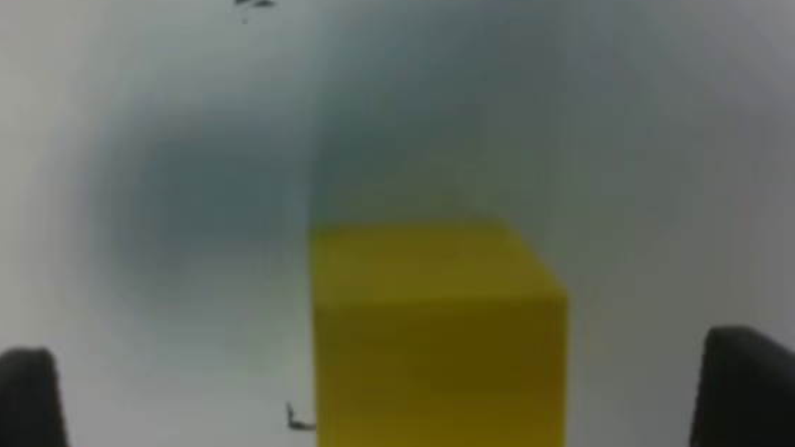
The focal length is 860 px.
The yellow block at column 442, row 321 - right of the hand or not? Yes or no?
yes
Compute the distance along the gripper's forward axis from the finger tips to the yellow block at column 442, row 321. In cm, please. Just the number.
0.9
